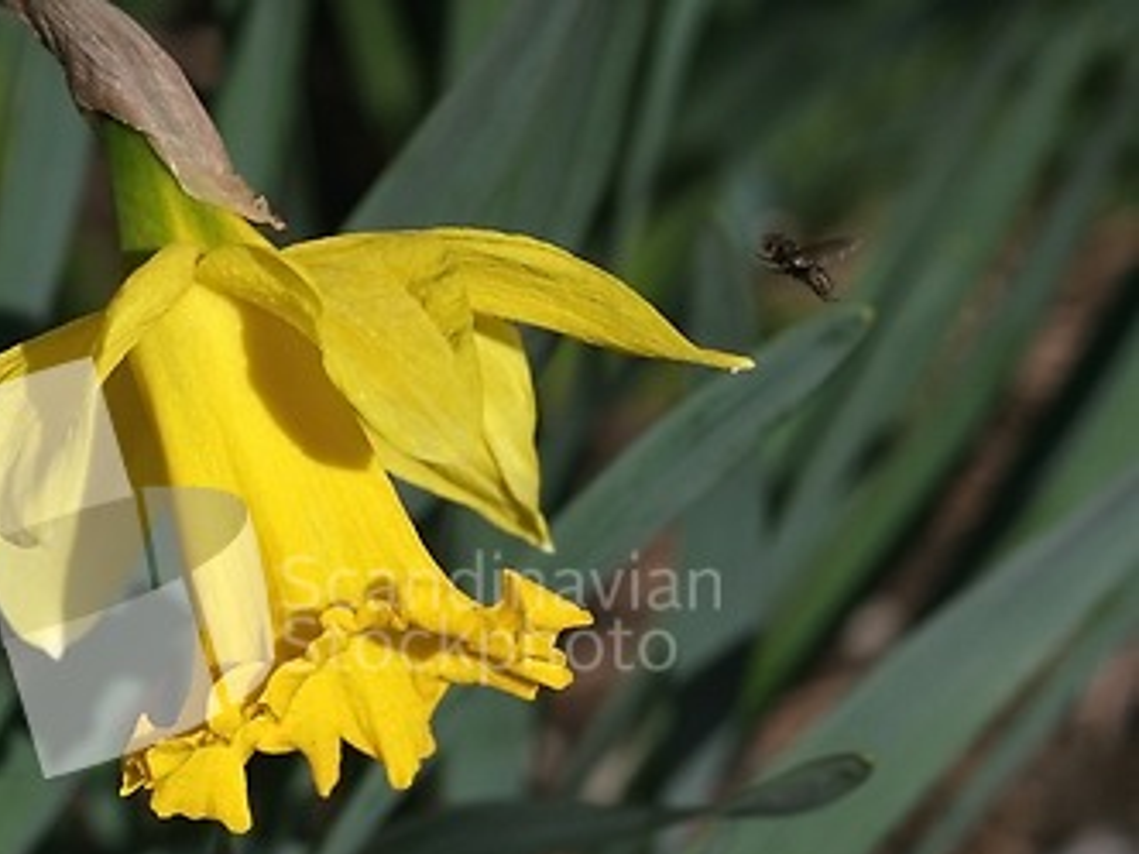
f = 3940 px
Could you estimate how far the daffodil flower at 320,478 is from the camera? 37.9 centimeters
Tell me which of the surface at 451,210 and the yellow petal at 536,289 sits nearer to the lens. the yellow petal at 536,289
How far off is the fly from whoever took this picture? 42.4 centimeters
